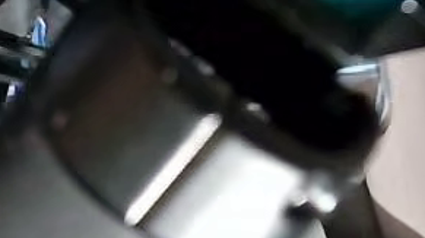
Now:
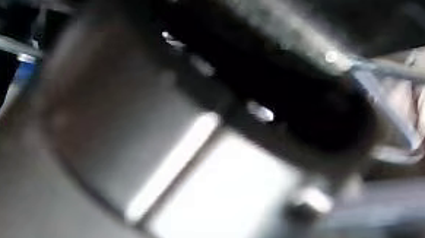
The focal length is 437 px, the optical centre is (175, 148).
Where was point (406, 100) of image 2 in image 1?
out of view
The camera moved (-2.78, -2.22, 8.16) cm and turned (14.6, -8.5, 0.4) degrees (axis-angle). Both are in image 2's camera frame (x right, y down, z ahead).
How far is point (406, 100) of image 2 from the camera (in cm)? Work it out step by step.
In image 1: out of view, so can't triangulate
Depth ~ 98.6 cm
